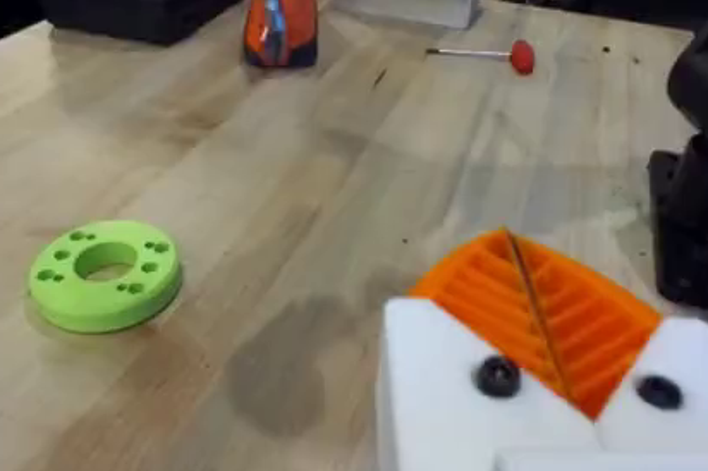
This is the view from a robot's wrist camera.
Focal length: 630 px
Query: Determine whether the green disc is narrower than 200 mm.
Result: yes
Query: In this picture, how far from the camera is the screw at (495, 375)? A rough figure will do.
Result: 113 mm
Query: Based on this photo, what's the distance between the screw at (495, 375) and the green disc at (88, 303)? A rough figure will do.
Result: 307 mm
Query: What's the distance from my viewpoint to the green disc? A rough figure will do.
Result: 361 mm
